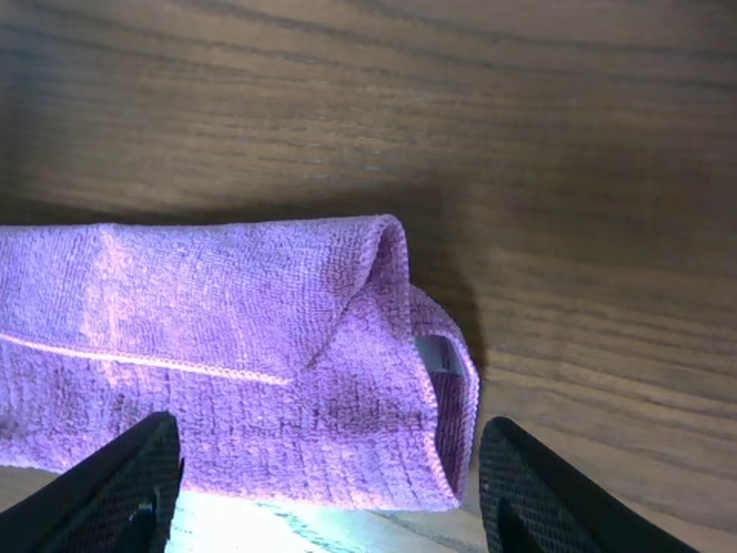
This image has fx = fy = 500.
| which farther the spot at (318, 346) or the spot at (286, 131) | The spot at (286, 131) |
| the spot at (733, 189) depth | 18.1 centimeters |
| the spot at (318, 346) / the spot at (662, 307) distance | 12.1 centimeters |
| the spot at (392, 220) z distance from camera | 16.2 centimeters |
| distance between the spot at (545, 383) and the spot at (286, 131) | 14.3 centimeters |
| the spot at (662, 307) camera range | 18.2 centimeters |
